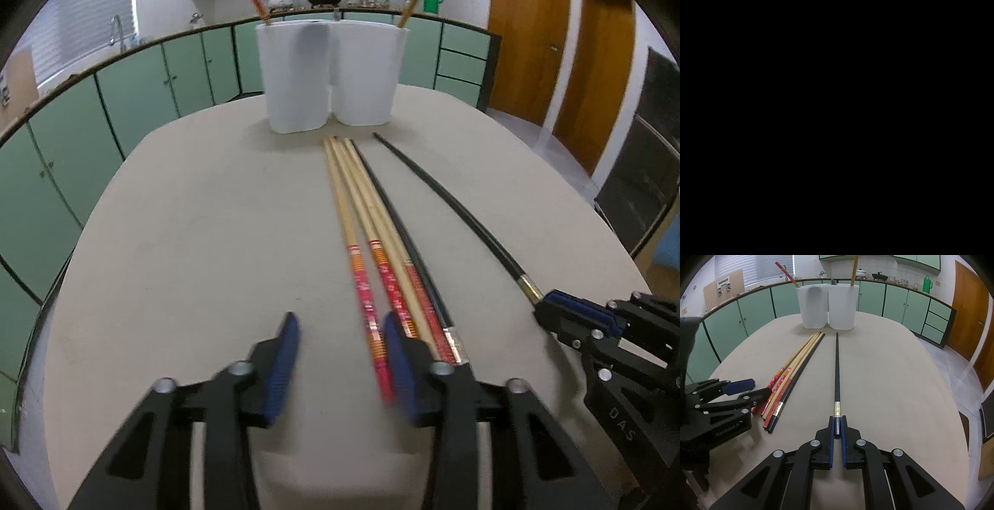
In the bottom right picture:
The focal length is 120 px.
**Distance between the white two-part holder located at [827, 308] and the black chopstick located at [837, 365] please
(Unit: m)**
0.177 metres

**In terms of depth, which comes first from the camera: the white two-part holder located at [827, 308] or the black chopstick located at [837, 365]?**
the black chopstick

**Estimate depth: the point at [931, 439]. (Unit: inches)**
3.9 inches

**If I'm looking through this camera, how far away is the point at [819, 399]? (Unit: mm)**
140 millimetres

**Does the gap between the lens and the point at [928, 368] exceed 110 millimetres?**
yes

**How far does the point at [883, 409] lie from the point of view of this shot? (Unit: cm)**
13.0 centimetres

